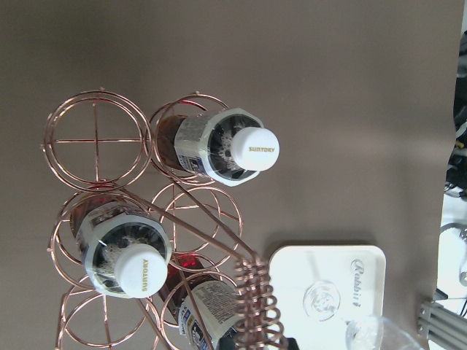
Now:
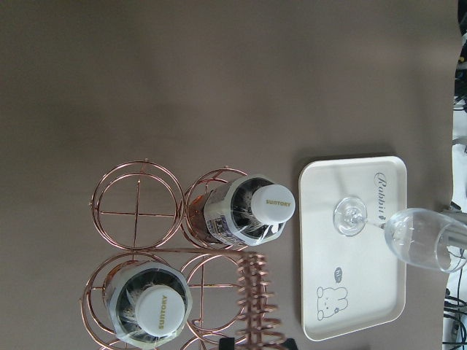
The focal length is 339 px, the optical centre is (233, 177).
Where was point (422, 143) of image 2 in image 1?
[406, 233]
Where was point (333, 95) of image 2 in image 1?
[314, 181]
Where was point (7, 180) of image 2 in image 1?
out of view
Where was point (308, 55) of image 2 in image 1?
[292, 142]
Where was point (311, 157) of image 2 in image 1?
[285, 240]
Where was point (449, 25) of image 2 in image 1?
[446, 118]
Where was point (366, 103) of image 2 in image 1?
[349, 190]
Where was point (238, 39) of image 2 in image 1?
hidden
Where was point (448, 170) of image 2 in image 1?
[432, 262]
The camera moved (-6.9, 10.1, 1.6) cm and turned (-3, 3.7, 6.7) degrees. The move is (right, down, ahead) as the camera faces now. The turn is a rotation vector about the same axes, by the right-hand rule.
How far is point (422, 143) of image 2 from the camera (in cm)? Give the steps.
In image 1: (406, 233)
Lens distortion: small
With the camera's turn undone = (406, 233) rotated by (3, -3.7, -6.7) degrees = (382, 195)
Shift in y = 195 − 143 = 52 px
Pixels from centre = 195 − 177 = 18 px
Depth = (focal length × move down − pixels from centre × move ahead) / shift = (339 × 10.1 − 18 × 1.6) / 52 = (3423.9 − 28.8) / 52 = 3395.1 / 52 = 65.3 cm
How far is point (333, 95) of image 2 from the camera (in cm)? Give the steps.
In image 1: (314, 181)
Lens distortion: small
With the camera's turn undone = (314, 181) rotated by (3, -3.7, -6.7) degrees = (290, 155)
Shift in y = 155 − 95 = 60 px
Pixels from centre = 155 − 177 = -22 px
Depth = (focal length × move down − pixels from centre × move ahead) / shift = (339 × 10.1 − (-22) × 1.6) / 60 = (3423.9 − (-35.2)) / 60 = 3459.1 / 60 = 57.7 cm
